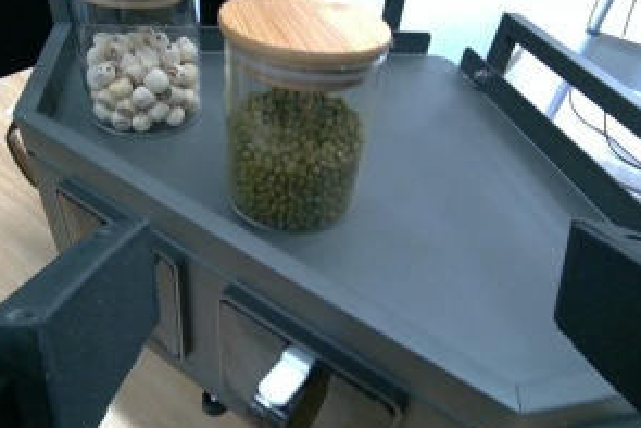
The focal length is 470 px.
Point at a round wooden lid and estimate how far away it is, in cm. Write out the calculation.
Position in the image: (303, 31)
Endpoints: (217, 19), (390, 42)
Span in the image = sqrt((390 - 217)^2 + (42 - 19)^2) = 175 px
Actual span: about 6.4 cm
Distance = focal length * actual span / span in the image = 470 * 6.4 / 175 = 17.2 cm
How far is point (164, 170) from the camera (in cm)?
24.0
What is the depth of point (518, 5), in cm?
167.7
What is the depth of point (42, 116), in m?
0.229
